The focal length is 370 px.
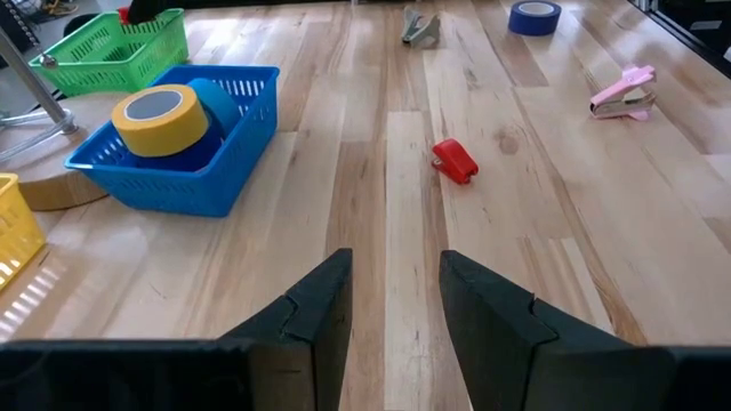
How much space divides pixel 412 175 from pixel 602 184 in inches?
6.08

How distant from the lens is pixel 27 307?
0.249 metres

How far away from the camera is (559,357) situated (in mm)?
53

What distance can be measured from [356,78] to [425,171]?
0.646 feet

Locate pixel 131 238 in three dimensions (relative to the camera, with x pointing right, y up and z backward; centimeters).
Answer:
(-18.7, -2.1, -29.1)

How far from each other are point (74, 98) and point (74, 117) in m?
0.042

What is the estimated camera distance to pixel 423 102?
406mm

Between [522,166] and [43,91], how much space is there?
41.8 centimetres

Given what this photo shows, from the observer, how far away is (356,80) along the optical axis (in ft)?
1.487

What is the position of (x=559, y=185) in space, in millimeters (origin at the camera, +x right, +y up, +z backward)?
(156, 21, -302)

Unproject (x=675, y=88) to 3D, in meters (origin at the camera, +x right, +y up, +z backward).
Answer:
(0.333, 0.133, -0.397)

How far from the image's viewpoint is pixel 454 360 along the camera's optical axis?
20.8 centimetres

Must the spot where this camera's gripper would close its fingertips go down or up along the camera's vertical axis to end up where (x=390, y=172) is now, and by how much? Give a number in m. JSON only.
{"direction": "up", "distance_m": 0.053}

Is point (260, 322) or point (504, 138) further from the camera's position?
point (504, 138)

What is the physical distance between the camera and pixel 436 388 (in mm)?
198

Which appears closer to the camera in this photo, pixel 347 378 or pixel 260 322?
pixel 260 322

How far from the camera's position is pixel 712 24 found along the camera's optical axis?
0.589m

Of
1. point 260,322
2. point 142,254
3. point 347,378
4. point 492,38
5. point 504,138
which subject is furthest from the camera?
point 492,38

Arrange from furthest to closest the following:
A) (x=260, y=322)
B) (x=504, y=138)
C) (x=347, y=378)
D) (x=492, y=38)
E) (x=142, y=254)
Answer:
(x=492, y=38)
(x=504, y=138)
(x=142, y=254)
(x=347, y=378)
(x=260, y=322)

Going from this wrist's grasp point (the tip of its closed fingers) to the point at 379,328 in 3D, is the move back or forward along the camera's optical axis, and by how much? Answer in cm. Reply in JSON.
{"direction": "forward", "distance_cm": 11.5}

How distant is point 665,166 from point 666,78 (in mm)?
173

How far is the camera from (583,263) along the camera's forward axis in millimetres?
248

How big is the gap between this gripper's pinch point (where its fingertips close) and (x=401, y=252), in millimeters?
156

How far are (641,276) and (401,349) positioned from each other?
0.163m

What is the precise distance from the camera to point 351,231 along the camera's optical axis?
0.924 feet

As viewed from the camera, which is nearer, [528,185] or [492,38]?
[528,185]

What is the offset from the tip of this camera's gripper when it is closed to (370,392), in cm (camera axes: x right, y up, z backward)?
(-0.9, -7.9, -9.0)
